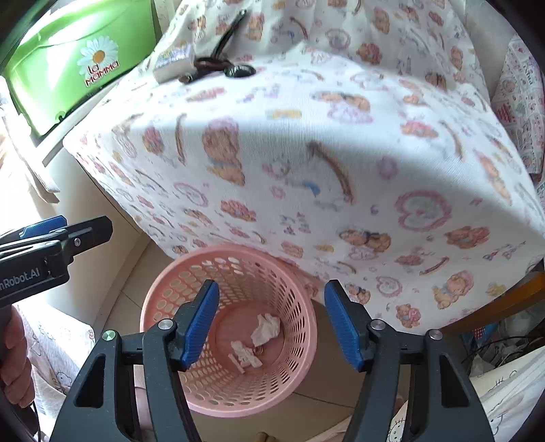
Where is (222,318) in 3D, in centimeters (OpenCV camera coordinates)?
(-11.4, 20.8, 44.4)

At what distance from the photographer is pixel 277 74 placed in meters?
0.146

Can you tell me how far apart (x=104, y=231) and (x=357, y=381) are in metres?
0.496

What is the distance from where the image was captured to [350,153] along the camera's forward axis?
83 millimetres

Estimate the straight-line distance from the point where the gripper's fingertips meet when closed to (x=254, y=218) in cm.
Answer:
6.1

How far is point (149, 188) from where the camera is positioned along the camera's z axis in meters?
0.192

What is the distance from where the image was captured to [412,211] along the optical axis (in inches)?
3.53

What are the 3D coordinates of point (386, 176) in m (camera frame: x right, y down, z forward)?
(0.051, -0.024, 0.081)

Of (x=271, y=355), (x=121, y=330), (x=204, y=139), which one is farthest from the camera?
(x=121, y=330)

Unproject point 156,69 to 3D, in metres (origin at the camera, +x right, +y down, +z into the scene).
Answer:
(-0.146, -0.202, 0.175)

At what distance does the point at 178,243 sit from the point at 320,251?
11.73 inches

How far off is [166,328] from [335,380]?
16.86 inches

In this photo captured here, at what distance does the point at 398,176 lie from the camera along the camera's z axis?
0.079 m

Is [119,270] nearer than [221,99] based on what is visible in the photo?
No

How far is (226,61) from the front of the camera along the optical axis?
20.3 cm

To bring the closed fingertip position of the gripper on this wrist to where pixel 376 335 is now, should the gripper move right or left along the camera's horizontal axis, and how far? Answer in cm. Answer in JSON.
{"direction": "right", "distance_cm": 4.0}

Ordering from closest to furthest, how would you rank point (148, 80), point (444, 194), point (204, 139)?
point (444, 194) < point (204, 139) < point (148, 80)

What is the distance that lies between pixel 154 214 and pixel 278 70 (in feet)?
0.855

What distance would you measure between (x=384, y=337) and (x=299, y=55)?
0.262 m

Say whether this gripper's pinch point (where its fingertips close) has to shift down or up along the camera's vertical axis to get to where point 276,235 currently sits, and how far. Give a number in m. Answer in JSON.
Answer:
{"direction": "up", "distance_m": 0.031}

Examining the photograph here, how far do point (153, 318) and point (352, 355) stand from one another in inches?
11.81

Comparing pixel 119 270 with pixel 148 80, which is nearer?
pixel 148 80

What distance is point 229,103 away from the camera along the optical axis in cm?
11.3

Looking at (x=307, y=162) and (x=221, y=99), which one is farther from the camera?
(x=221, y=99)

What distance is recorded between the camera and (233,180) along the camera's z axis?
0.127 m

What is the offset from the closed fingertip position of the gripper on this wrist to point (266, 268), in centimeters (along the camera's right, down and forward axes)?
(-0.9, 2.1, 17.1)

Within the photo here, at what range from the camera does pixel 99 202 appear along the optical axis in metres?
0.360
